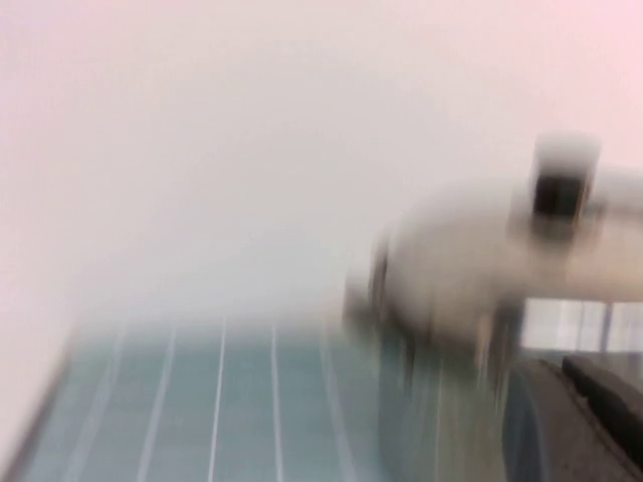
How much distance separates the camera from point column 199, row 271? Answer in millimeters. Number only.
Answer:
639
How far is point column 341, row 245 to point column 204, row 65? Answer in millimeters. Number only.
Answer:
224
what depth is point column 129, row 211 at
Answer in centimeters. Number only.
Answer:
61.1
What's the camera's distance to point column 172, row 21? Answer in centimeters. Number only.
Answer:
55.1
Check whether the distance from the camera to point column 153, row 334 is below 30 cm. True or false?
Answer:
false
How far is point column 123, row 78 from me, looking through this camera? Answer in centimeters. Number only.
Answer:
56.6
